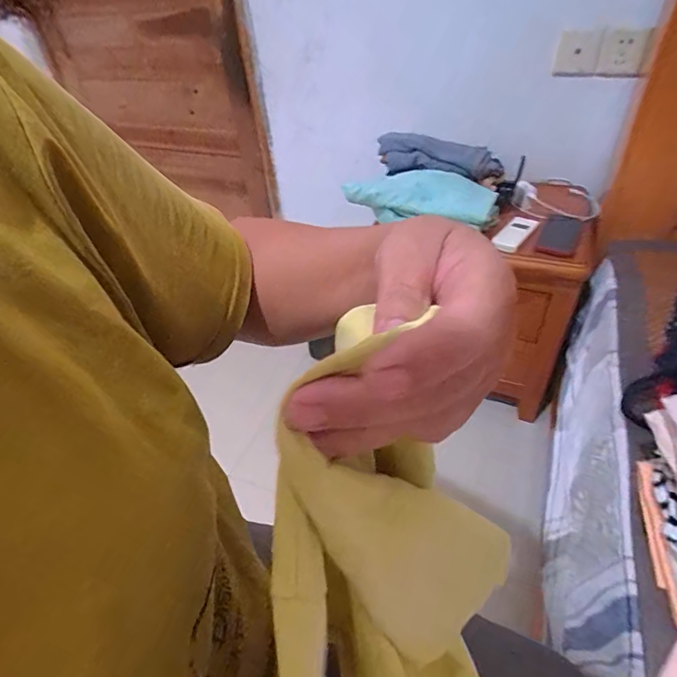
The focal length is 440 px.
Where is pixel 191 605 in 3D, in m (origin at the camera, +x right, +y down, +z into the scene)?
(-0.067, 0.122, 0.199)

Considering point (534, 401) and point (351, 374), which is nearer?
point (351, 374)

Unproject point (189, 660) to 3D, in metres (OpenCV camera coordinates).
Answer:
(-0.066, 0.142, 0.192)

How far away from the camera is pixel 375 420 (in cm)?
14.3

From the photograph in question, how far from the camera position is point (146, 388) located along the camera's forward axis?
19.9 cm

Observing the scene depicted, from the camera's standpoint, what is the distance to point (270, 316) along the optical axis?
0.32 m

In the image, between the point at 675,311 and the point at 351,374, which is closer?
the point at 351,374

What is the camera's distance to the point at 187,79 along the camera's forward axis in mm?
1425

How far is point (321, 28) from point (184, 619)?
4.573 ft

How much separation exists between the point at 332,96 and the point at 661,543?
1.32m

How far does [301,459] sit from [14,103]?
0.543 feet

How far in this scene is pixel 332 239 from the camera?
0.979 feet

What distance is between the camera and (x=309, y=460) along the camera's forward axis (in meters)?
0.15

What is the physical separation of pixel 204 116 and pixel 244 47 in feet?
0.94

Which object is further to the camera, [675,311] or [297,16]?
[297,16]

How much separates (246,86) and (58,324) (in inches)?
56.61

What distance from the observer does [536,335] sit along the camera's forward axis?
102.8 centimetres

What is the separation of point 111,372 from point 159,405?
0.03 metres

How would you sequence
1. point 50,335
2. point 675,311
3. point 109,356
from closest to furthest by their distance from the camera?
point 50,335 → point 109,356 → point 675,311

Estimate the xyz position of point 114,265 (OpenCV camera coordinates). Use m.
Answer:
(-0.101, -0.033, 0.196)

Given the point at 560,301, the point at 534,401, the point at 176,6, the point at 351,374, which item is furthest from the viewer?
the point at 176,6

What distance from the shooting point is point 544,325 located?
1.00 metres

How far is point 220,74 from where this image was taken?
1.38 metres
